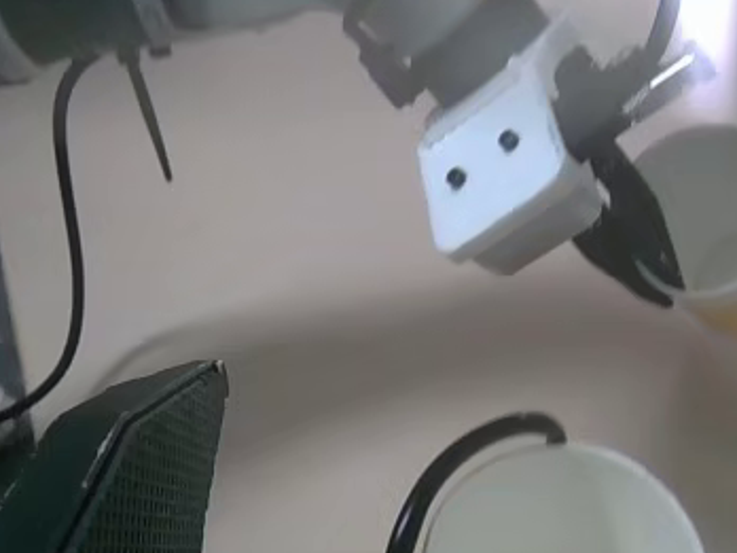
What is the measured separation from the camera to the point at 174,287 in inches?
17.15

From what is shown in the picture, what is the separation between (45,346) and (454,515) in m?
0.246

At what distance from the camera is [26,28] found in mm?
286

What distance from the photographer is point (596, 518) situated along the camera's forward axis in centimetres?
25.7

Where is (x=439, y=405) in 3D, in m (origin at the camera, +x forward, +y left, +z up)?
(0.371, -0.032, -0.058)

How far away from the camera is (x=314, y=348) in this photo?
402 millimetres

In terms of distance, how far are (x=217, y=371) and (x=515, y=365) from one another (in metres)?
0.290

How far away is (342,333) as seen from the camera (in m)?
0.406

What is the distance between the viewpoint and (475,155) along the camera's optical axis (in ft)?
0.814

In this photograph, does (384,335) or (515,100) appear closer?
(515,100)

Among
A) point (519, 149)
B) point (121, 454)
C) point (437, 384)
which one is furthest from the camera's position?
point (437, 384)

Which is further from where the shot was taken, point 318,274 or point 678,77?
point 318,274

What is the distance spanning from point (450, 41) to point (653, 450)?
0.186 meters

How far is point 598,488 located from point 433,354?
148 mm

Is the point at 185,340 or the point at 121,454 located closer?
the point at 121,454

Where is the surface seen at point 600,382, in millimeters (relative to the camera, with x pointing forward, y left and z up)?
(363, -103, -47)

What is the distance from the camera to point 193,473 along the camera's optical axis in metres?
0.092

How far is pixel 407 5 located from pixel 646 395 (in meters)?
0.195

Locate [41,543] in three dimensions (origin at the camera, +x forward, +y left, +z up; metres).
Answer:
(0.065, 0.025, -0.021)

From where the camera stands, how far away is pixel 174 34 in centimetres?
29.9

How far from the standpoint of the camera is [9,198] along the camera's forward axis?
0.490m

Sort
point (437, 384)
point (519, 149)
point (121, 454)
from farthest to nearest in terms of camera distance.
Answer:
point (437, 384) > point (519, 149) > point (121, 454)
